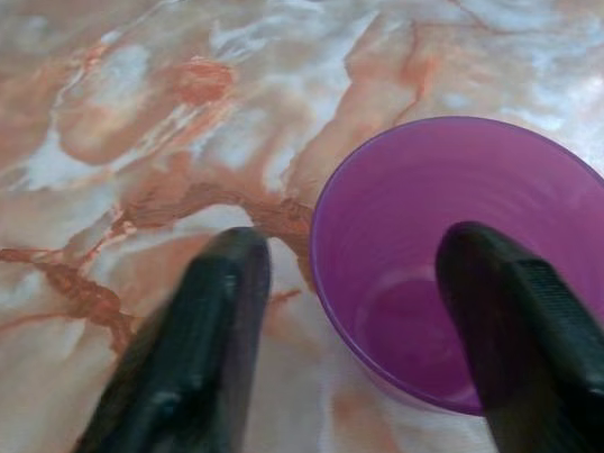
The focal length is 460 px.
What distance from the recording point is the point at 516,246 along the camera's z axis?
0.083 meters

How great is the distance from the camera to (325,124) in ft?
0.790

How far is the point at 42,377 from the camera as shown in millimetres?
182

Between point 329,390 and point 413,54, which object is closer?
point 329,390

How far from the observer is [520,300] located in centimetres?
6.8

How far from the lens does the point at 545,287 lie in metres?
0.069

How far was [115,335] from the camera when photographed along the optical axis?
191 mm

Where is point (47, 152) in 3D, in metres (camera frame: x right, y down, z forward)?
(-0.137, -0.040, 0.250)

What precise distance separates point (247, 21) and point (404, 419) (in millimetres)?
251

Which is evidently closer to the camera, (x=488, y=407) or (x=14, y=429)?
(x=488, y=407)

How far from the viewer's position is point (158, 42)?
0.293m

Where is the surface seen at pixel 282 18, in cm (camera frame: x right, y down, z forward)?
(-1.3, -13.5, 29.4)

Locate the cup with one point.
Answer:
(395,232)

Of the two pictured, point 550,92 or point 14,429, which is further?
point 550,92

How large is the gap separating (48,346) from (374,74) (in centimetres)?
20.8

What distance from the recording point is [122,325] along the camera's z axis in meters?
0.194

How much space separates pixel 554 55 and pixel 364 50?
109 mm

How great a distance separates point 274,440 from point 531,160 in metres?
0.124
